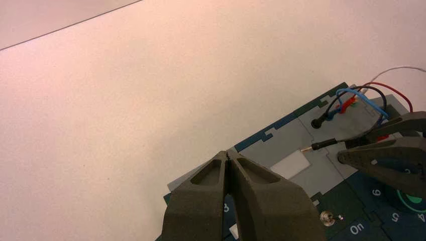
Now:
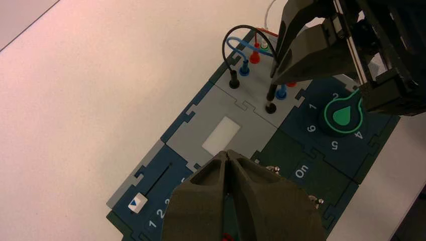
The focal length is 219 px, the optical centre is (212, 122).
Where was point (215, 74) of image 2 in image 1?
[301, 108]
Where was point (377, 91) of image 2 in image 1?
moved
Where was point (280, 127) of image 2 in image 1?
[346, 179]
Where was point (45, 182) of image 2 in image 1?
[100, 140]
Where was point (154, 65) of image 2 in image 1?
[234, 76]
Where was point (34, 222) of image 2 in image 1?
[79, 172]
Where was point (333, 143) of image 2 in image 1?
[394, 215]
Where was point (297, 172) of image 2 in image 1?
[352, 228]
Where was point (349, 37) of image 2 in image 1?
out of view
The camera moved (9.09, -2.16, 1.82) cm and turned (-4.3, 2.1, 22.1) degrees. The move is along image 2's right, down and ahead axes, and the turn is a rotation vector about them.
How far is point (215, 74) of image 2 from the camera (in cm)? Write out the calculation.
Same point in image 1: (301, 108)
Lens distortion: small
Corrected for the turn = (301, 108) rotated by (4.3, -2.1, -22.1) degrees = (278, 61)
Disparity in x = 278 − 215 = 63 px
Pixels from centre = 278 − 212 = 66 px
Depth = (focal length × move right − pixels from centre × move ahead) ÷ disparity = (219 × 9.09 − 66 × 1.82) ÷ 63 = (1990.71 − 120.12) ÷ 63 = 1870.59 ÷ 63 = 29.7 cm
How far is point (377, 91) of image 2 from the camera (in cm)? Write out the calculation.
Same point in image 1: it moved, so can't triangulate
Estimated depth ≈ 10.7 cm
